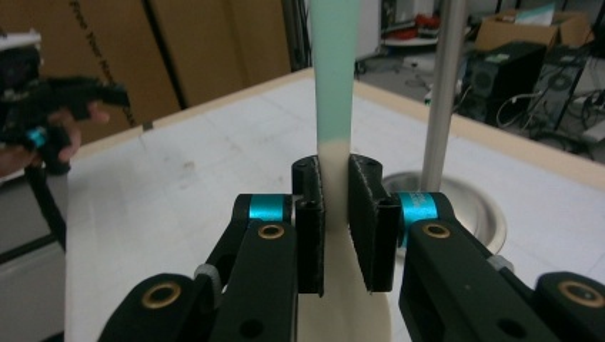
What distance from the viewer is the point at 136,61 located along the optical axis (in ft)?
5.726

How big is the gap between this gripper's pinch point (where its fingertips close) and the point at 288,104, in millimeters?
528

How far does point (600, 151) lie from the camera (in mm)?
1380

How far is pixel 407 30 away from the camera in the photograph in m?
2.755

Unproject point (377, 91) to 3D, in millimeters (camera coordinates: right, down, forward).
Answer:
(150, -157, 617)

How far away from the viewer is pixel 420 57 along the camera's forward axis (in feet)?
8.797

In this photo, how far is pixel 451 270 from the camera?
2.10 inches

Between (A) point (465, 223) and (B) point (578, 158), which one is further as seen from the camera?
(B) point (578, 158)

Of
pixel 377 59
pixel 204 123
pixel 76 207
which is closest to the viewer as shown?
pixel 76 207

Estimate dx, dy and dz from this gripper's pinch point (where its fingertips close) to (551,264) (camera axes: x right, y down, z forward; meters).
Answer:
(0.205, 0.074, 0.151)

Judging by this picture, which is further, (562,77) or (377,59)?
(377,59)

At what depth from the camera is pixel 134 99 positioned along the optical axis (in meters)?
1.822

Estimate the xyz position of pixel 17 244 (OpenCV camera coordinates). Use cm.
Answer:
(-122.2, 31.8, 132.5)

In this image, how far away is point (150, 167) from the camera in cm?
48.6

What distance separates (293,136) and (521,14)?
8.598 feet

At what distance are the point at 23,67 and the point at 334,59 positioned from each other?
0.415 m

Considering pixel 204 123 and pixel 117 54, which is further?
pixel 117 54

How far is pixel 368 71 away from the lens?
258.2 centimetres

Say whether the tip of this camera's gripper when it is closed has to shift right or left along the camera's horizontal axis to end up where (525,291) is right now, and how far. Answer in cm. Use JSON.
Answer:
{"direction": "right", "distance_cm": 3.2}

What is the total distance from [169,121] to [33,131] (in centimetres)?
37.8

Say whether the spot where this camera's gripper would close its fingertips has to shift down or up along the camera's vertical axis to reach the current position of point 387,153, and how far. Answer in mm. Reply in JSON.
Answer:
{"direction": "up", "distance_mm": 31}

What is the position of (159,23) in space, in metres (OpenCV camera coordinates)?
(-0.781, -0.805, 1.682)

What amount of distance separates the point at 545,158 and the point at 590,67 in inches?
94.38

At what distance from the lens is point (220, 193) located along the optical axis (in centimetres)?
41.0

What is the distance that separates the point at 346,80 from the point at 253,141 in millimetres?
437

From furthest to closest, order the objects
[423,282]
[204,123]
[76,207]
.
[204,123]
[76,207]
[423,282]

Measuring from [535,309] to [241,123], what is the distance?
1.831ft
